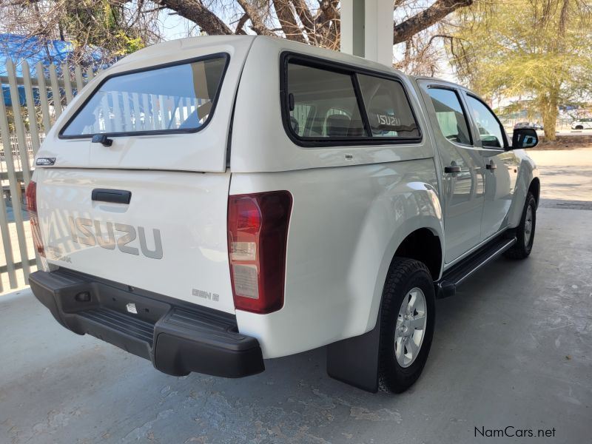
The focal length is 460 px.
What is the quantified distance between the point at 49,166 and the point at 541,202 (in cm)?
891

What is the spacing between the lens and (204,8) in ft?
29.7

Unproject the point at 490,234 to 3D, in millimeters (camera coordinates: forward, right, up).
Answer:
(4141, 1748, -117)

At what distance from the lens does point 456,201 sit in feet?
10.6

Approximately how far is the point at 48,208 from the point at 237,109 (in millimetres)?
1381

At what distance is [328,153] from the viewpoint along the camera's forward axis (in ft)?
6.91

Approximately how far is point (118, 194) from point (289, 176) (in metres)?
0.87

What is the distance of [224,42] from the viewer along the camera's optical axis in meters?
2.17

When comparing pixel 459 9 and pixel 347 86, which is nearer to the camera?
pixel 347 86

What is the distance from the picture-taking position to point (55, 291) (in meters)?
2.43

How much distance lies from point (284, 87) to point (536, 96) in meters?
28.2

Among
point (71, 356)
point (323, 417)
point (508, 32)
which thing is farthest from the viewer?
point (508, 32)

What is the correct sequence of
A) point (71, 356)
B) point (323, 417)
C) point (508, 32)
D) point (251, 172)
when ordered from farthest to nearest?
point (508, 32), point (71, 356), point (323, 417), point (251, 172)

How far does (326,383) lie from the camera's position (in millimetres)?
2875

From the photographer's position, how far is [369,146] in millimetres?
2420

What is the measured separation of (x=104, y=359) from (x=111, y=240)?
1.36 meters

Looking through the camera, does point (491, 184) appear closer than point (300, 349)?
No

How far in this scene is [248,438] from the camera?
7.82 ft

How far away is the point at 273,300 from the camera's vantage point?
6.15ft

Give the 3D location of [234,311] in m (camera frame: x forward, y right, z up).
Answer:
(1.92, -0.26, -0.37)

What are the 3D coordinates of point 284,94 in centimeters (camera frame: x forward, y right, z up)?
(201, -5, 56)

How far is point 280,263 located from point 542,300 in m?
3.20

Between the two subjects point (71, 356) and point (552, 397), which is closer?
point (552, 397)
